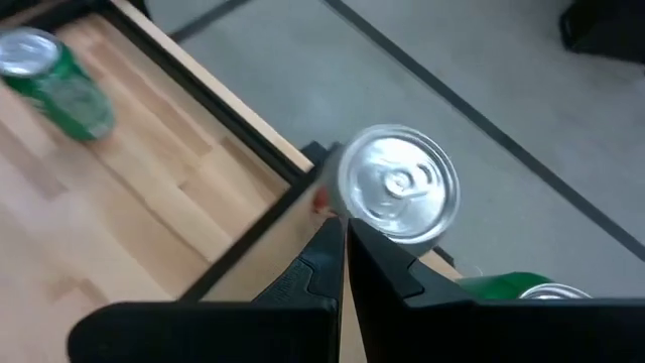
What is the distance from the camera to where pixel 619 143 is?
161.4 cm

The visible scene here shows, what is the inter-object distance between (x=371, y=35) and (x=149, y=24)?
1.358 meters

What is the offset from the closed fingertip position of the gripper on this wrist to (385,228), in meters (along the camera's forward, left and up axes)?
(0.024, -0.016, -0.002)

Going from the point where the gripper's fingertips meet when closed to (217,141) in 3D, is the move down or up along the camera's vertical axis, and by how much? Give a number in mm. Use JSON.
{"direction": "up", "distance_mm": 65}

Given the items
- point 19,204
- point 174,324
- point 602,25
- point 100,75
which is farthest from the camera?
point 602,25

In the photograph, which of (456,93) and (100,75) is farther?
(456,93)

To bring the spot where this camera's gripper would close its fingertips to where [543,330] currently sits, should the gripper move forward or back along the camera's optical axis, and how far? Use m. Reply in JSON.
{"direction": "back", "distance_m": 0.074}

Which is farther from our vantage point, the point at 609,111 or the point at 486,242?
the point at 609,111

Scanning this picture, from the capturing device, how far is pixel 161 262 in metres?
0.360

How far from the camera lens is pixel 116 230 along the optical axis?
365mm

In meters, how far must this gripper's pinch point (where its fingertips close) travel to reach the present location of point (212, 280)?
0.132

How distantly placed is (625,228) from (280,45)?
176.0cm

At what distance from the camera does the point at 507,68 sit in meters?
1.688

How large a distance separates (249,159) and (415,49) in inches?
58.56

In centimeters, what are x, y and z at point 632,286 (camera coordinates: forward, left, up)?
(135.2, -129.7, -45.4)

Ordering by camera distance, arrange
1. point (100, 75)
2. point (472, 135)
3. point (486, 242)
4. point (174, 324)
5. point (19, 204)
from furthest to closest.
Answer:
point (472, 135) > point (486, 242) > point (100, 75) > point (19, 204) > point (174, 324)

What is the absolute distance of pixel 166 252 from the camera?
1.196ft

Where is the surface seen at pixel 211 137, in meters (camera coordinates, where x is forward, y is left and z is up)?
(0.420, 0.141, 0.052)

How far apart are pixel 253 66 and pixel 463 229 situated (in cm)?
113.9

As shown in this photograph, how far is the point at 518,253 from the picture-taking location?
1334 millimetres

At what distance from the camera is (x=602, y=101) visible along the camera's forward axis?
1.700 m

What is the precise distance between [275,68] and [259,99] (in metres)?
0.181

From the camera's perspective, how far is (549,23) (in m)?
1.850

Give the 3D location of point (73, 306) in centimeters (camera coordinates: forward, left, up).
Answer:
(33.3, 25.5, -13.2)

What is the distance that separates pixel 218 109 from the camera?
0.426 meters

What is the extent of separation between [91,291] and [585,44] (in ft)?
7.633

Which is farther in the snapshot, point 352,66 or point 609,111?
point 609,111
